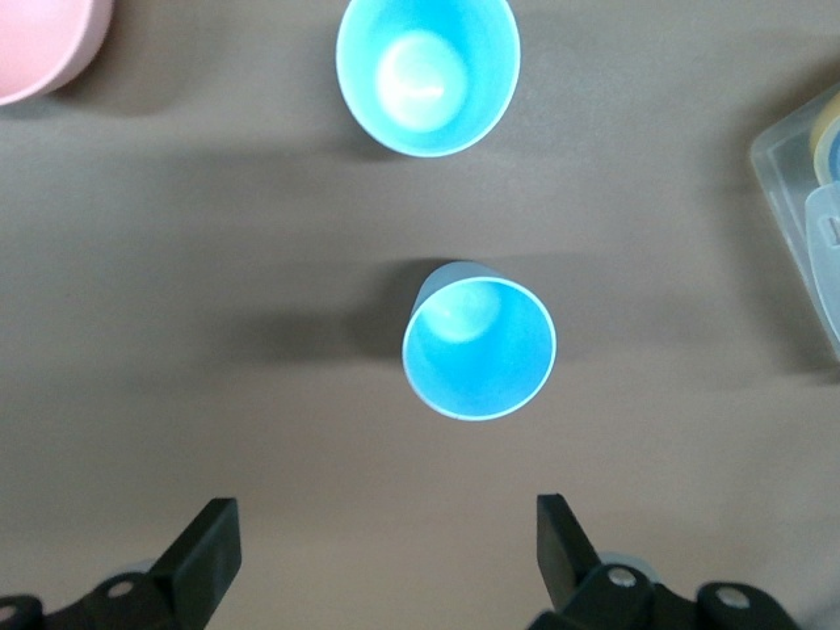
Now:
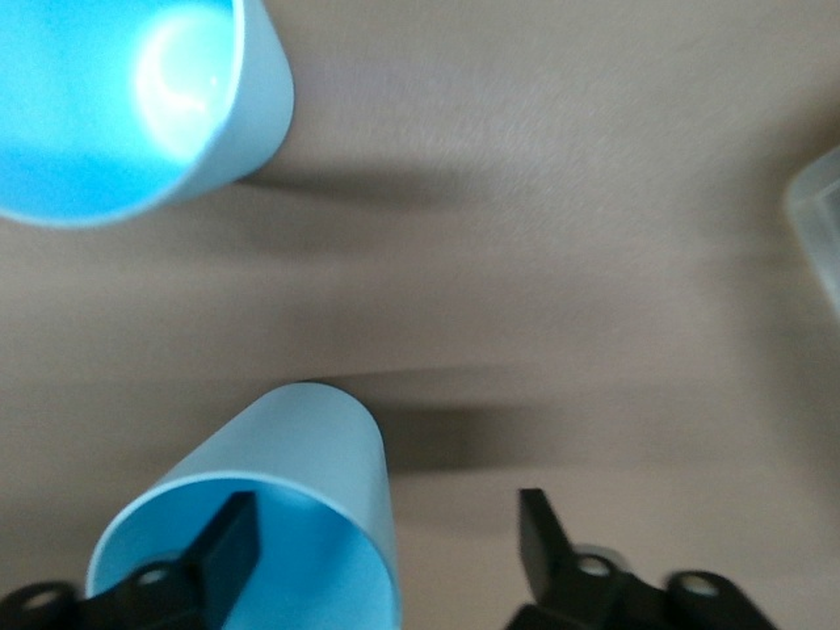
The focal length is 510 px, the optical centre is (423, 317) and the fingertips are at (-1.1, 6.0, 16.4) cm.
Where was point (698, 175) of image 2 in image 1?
[700, 136]
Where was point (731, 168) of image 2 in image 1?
[719, 132]
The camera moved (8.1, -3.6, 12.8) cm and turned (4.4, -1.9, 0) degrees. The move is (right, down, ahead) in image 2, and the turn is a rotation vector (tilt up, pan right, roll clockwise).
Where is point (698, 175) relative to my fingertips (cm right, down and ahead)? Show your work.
Match in image 1: (700, 136)
Lens distortion: small, but the point shifts too little to triangulate reliably
Depth by eye ≈ 18.3 cm
Right of the camera ≈ 10.0 cm
Down from the camera ≈ -5.2 cm
Offset = (right, down, depth) - fingertips = (10.0, -5.2, 18.3) - (-1.1, 6.0, 16.4) = (11.1, -11.2, 1.9) cm
Would the fingertips close on that exact spot? no
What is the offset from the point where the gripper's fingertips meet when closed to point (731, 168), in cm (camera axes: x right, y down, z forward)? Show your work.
Match in image 1: (719, 132)
Lens distortion: small
Without the rotation = (719, 132) rotated by (-4.4, 1.9, 0) degrees = (734, 172)
Disparity in y = 172 - 168 = 4 px, too small to triangulate
Depth by eye ≈ 18.2 cm
Right of the camera ≈ 11.2 cm
Down from the camera ≈ -5.4 cm
Offset = (right, down, depth) - fingertips = (11.2, -5.4, 18.2) - (-1.1, 6.0, 16.4) = (12.3, -11.4, 1.8) cm
Would the fingertips close on that exact spot? no
